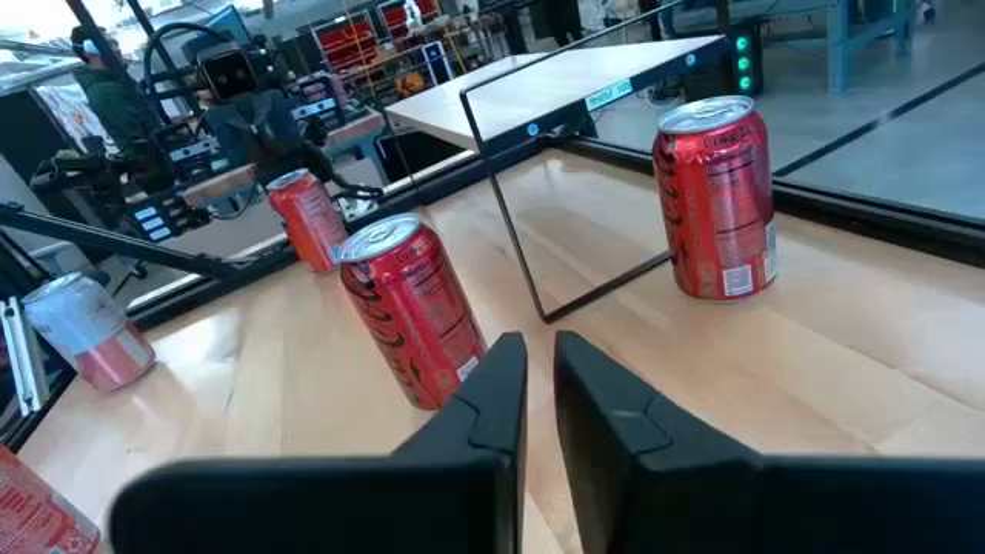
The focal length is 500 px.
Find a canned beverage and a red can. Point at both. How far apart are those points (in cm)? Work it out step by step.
Canned beverage: at (397, 274), depth ≈ 28.1 cm
Red can: at (296, 191), depth ≈ 57.5 cm
Offset in the image plane ≈ 19.7 cm
Depth offset = 57.5 - 28.1 = 29.4 cm
Total distance = √(offset in the image plane² + depth offset²) = √(19.7² + 29.4²) = 35.4 cm
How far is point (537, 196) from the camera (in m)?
0.609
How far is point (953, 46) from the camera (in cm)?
261.8
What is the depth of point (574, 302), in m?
0.384
